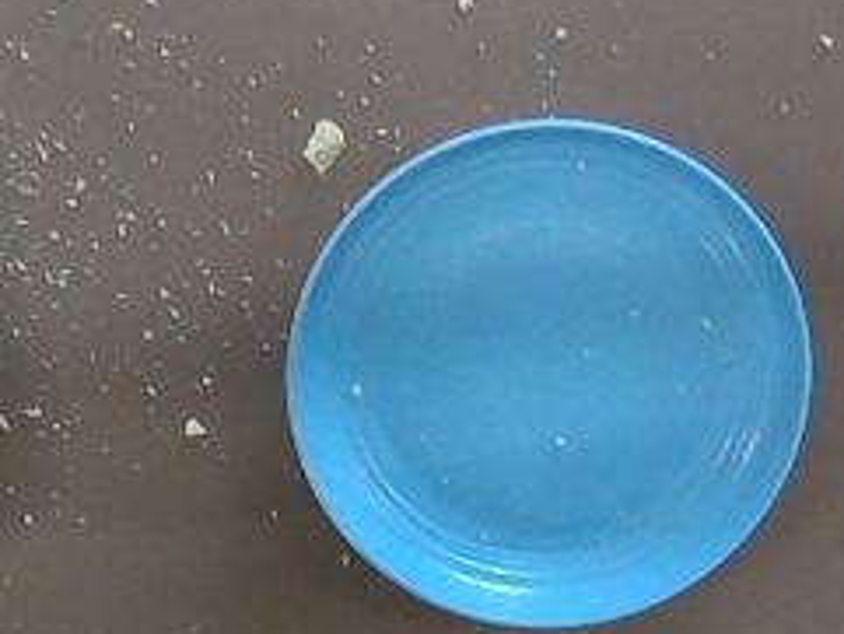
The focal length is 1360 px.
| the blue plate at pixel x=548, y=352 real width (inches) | 7.8 |
